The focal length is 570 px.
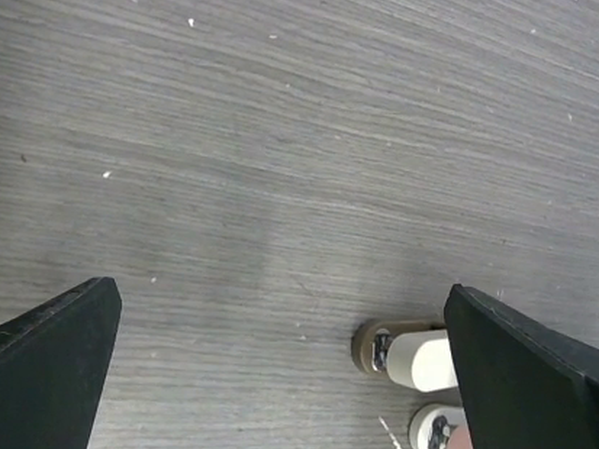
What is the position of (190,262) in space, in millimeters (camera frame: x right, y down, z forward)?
(-45, 16, 235)

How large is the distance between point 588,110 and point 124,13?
0.27 m

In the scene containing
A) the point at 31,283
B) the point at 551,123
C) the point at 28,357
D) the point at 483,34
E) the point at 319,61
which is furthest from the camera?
the point at 551,123

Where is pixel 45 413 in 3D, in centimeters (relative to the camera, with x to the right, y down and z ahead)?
(-4.7, 3.5, 10.3)

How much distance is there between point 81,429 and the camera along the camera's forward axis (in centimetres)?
12.2

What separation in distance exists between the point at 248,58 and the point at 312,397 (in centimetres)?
15.4

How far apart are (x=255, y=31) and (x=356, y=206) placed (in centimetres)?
9.1

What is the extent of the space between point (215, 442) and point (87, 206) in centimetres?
11.2

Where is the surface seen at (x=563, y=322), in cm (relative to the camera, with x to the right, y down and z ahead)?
(15.2, 5.6, 32.8)

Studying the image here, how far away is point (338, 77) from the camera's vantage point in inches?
10.46

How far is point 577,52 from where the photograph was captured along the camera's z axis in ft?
1.10

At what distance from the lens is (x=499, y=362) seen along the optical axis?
113mm

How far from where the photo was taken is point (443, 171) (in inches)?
11.47

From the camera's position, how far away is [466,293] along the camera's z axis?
0.449ft

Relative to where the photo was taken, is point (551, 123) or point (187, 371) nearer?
point (187, 371)

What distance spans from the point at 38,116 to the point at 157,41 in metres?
0.06

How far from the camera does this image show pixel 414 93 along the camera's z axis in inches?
11.19

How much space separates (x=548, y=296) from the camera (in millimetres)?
323

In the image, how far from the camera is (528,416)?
0.329 feet

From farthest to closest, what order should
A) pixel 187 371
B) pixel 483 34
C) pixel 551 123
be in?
pixel 551 123 > pixel 483 34 > pixel 187 371

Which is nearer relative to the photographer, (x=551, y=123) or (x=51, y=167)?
(x=51, y=167)

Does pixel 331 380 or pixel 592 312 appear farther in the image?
pixel 592 312

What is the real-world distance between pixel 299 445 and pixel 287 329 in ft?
0.17
